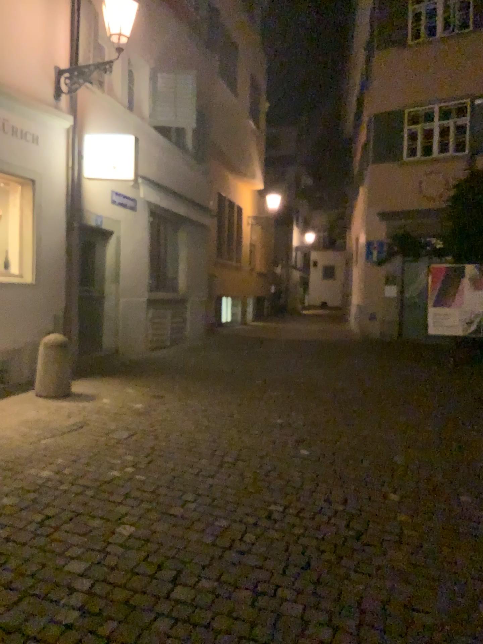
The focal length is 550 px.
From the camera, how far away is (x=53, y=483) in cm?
365

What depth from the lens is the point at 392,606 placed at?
259 centimetres

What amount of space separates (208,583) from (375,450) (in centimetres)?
264

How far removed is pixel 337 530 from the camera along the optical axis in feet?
10.8

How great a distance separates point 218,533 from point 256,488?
743 millimetres

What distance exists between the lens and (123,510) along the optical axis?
10.9 ft

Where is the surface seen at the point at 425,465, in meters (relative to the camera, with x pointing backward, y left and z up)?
(-4.61, -1.56, -1.27)

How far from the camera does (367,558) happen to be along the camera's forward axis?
3.00 metres

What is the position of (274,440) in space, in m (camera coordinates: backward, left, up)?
(-4.96, -0.31, -1.14)

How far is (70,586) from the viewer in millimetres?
2541

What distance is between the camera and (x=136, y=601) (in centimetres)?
246

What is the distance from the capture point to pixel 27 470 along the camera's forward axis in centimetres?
384

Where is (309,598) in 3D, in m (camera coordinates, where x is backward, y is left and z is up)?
(-2.58, -0.33, -1.34)

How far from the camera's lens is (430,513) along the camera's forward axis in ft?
12.1
